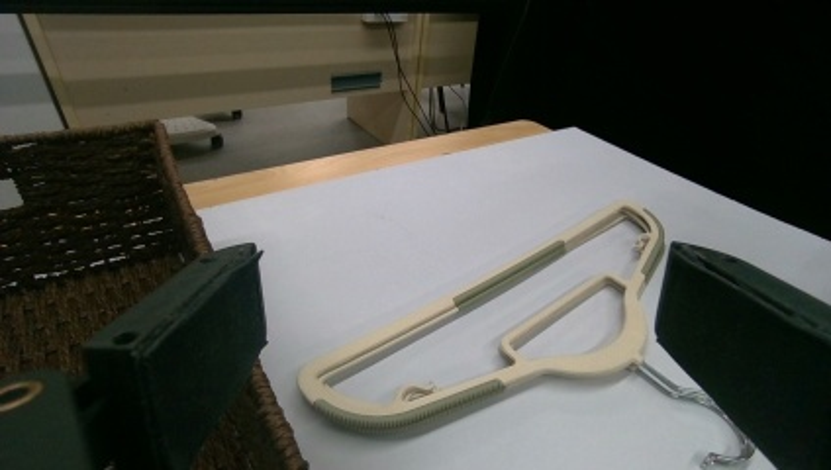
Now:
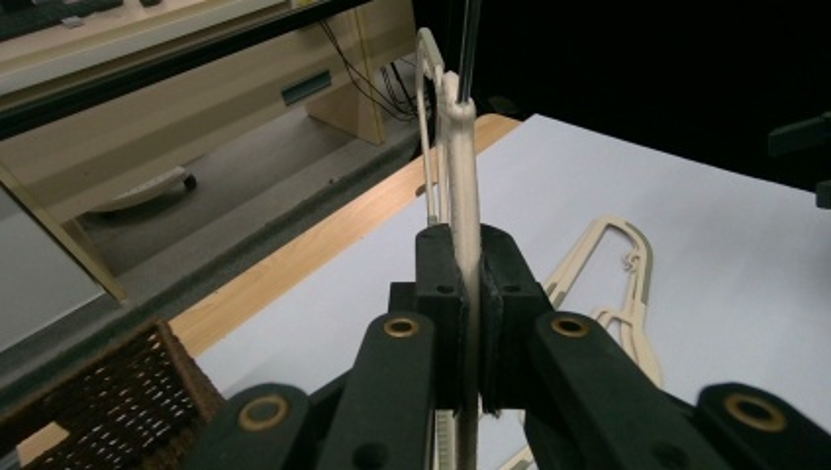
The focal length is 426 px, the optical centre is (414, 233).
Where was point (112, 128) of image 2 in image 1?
[165, 56]
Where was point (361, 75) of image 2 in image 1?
[410, 88]
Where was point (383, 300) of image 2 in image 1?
[382, 219]
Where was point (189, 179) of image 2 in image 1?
[217, 137]
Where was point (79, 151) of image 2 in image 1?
[126, 67]
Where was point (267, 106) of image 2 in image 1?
[314, 87]
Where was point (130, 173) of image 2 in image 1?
[165, 104]
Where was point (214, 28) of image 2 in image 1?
out of view
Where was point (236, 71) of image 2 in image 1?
[296, 44]
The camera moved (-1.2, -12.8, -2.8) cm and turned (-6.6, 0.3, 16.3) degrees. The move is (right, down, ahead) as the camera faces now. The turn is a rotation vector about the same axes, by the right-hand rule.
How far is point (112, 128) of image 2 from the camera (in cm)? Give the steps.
Same point in image 1: (165, 56)
Lens distortion: small
Without the rotation = (165, 56) rotated by (6.6, -0.3, -16.3) degrees = (102, 79)
Parallax in y = 79 - 128 = -49 px
Pixels from centre = 79 - 233 = -154 px
Depth = (focal length * move down - pixels from centre * move ahead) / parallax = (426 * (-12.8) - (-154) * (-2.8)) / (-49) = (-5452.8 - 431.2) / (-49) = -5884 / (-49) = 120.1 cm
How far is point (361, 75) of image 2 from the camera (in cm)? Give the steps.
Same point in image 1: (410, 88)
Lens distortion: small
Without the rotation = (410, 88) rotated by (6.6, -0.3, -16.3) degrees = (358, 39)
Parallax in y = 39 - 75 = -36 px
Pixels from centre = 39 - 233 = -194 px
Depth = (focal length * move down - pixels from centre * move ahead) / parallax = (426 * (-12.8) - (-194) * (-2.8)) / (-36) = (-5452.8 - 543.2) / (-36) = -5996 / (-36) = 166.6 cm
